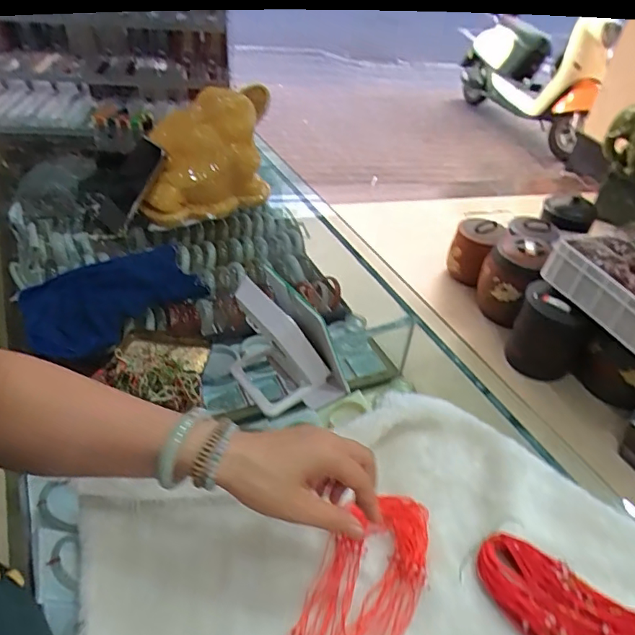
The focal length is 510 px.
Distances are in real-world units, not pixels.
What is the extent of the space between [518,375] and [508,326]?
0.731ft

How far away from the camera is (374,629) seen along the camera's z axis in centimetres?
43.6

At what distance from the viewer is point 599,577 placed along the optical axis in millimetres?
479

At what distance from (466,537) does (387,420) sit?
0.481 feet

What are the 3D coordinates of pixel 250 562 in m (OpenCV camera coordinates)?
(-0.062, 0.227, 0.476)

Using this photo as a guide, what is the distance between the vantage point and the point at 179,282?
0.766 metres

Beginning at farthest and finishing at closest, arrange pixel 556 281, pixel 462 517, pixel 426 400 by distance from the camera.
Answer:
1. pixel 556 281
2. pixel 426 400
3. pixel 462 517

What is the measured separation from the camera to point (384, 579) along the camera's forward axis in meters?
0.469

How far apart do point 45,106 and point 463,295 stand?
176.0cm

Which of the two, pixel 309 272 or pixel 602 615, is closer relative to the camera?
pixel 602 615

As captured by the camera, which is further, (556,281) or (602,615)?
(556,281)

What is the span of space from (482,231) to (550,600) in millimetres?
1966

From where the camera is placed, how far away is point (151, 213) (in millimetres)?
890

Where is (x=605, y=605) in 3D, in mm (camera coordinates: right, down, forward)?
(246, 246, 439)

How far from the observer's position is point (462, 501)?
1.709 ft

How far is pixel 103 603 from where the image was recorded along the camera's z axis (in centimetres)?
43.6

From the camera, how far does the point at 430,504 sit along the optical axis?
52.5 cm

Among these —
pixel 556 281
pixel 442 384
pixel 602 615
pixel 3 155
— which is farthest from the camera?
pixel 556 281

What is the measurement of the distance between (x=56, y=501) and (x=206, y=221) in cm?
59.0

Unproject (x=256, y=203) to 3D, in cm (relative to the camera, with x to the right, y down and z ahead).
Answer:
(-12.0, -22.5, 101.0)

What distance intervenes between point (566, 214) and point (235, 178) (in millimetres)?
1978

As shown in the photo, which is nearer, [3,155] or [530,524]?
[530,524]

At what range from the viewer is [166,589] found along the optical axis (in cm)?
45.2
